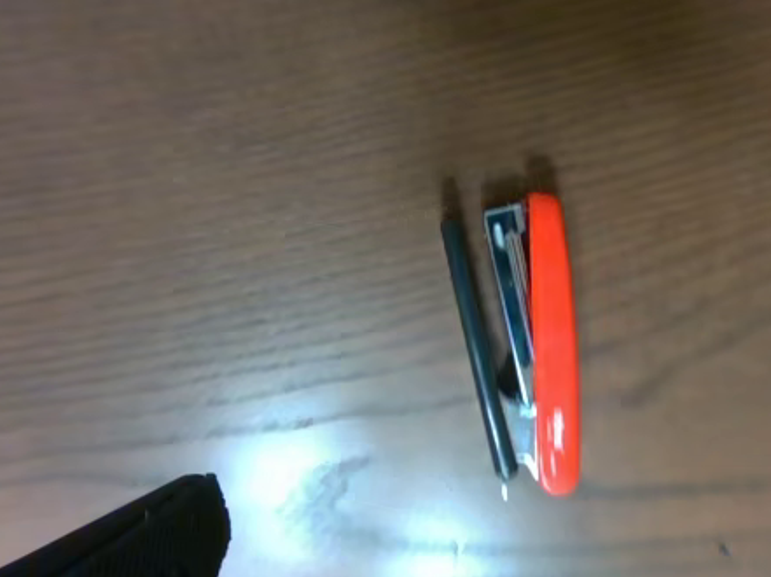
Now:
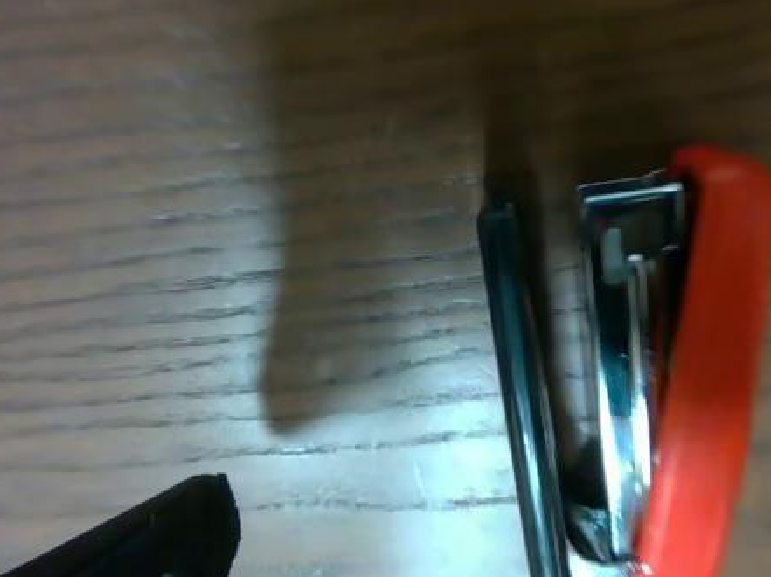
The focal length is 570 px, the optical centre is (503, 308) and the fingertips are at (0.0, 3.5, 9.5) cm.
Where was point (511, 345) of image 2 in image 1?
[458, 286]
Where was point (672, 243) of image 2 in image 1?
[523, 228]
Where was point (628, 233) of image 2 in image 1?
[504, 224]
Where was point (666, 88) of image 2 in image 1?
[518, 170]
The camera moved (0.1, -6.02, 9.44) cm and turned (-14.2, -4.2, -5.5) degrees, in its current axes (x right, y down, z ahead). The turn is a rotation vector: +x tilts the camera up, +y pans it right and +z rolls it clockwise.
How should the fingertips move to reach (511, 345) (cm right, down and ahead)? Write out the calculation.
Match in image 1: (458, 286)
Lens distortion: small
Corrected for the turn = (458, 286) rotated by (14.2, 4.2, 5.5) degrees = (508, 138)
Shift in y = 138 − 345 = -207 px
Pixels from centre = 138 − 308 = -170 px
Depth = (focal length × move down − pixels from centre × move ahead) ÷ shift = (570 × (-6.02) − (-170) × 9.44) ÷ (-207) = (-3431.4 − (-1604.8)) ÷ (-207) = -1826.6 ÷ (-207) = 8.8 cm
Right of the camera = (x − centre x) × depth ÷ focal length = (511 − 503) × 8.8 ÷ 570 = 0.1 cm
Down from the camera = (y − centre y) × depth ÷ focal length = (345 − 308) × 8.8 ÷ 570 = 0.6 cm
From the fingertips = (right, down, depth) − fingertips = (0.1, 0.6, 8.8) − (0.0, 3.5, 9.5) = (0.1, -2.9, -0.7) cm
Is that point where the fingertips would close? no
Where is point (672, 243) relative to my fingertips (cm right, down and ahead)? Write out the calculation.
Match in image 1: (523, 228)
Lens distortion: small
Corrected for the turn = (523, 228) rotated by (14.2, 4.2, 5.5) degrees = (583, 79)
Shift in y = 79 − 243 = -164 px
Pixels from centre = 79 − 308 = -229 px
Depth = (focal length × move down − pixels from centre × move ahead) ÷ shift = (570 × (-6.02) − (-229) × 9.44) ÷ (-164) = (-3431.4 − (-2161.76)) ÷ (-164) = -1269.64 ÷ (-164) = 7.7 cm
Right of the camera = (x − centre x) × depth ÷ focal length = (672 − 503) × 7.7 ÷ 570 = 2.3 cm
Down from the camera = (y − centre y) × depth ÷ focal length = (243 − 308) × 7.7 ÷ 570 = -0.9 cm
From the fingertips = (right, down, depth) − fingertips = (2.3, -0.9, 7.7) − (0.0, 3.5, 9.5) = (2.3, -4.4, -1.8) cm
Is that point where the fingertips would close? no
